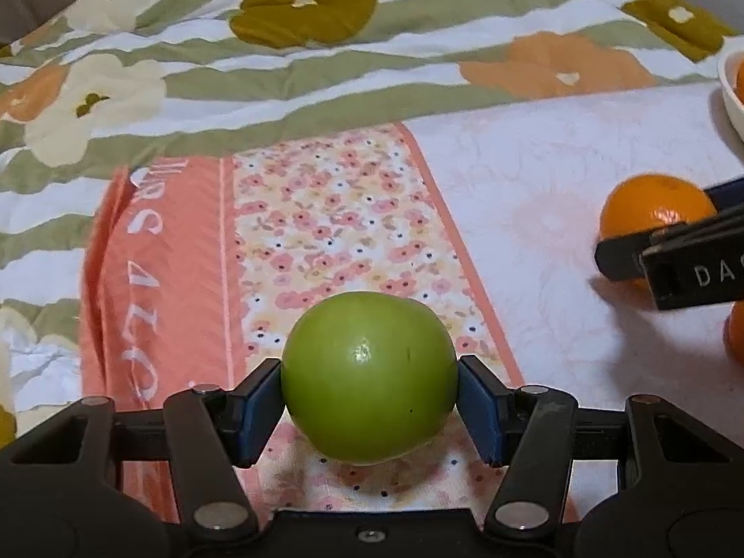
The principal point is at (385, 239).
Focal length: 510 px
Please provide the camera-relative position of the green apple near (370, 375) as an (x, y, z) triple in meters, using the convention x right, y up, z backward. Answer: 0.000, -0.031, -0.126
